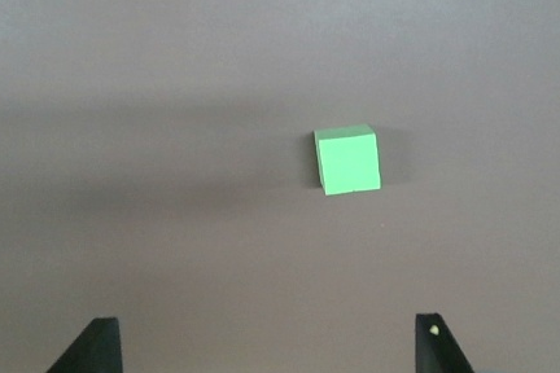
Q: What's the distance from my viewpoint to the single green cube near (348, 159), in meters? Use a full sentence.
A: The distance between the lens and the single green cube near (348, 159) is 0.521 m.
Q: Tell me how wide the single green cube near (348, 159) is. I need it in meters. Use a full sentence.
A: A gripper closing on the single green cube near (348, 159) needs an opening of about 0.063 m.
